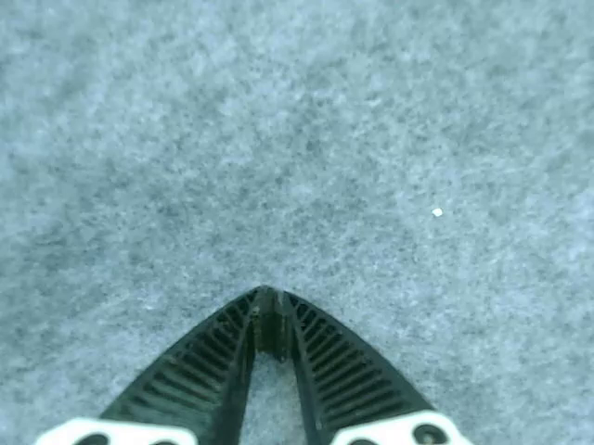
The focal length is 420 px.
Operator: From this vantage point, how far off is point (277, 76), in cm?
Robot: Approximately 10.8 cm.
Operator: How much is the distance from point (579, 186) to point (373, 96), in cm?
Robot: Approximately 6.3 cm.
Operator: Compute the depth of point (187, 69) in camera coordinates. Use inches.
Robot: Approximately 4.3 in.
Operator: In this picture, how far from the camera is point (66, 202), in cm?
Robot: Approximately 11.5 cm.
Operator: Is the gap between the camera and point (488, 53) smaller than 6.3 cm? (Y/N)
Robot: N.
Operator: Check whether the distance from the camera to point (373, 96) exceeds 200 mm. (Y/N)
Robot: N.
